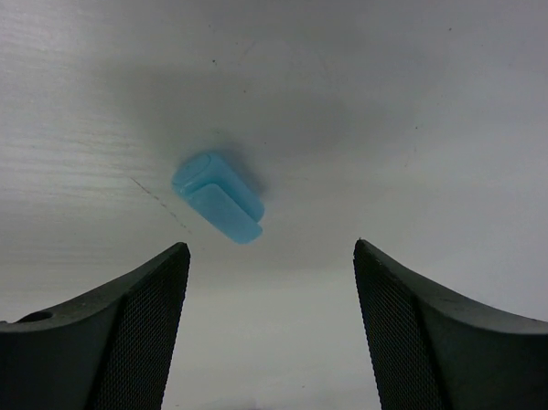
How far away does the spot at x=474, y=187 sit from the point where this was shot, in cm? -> 20.8 cm
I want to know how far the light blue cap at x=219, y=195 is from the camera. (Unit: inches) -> 5.6 in
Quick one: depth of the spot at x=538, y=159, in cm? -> 20.3 cm
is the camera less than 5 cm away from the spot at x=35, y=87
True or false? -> False
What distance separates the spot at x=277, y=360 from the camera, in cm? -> 32.4 cm
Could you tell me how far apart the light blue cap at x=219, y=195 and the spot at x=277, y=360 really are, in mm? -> 233 mm
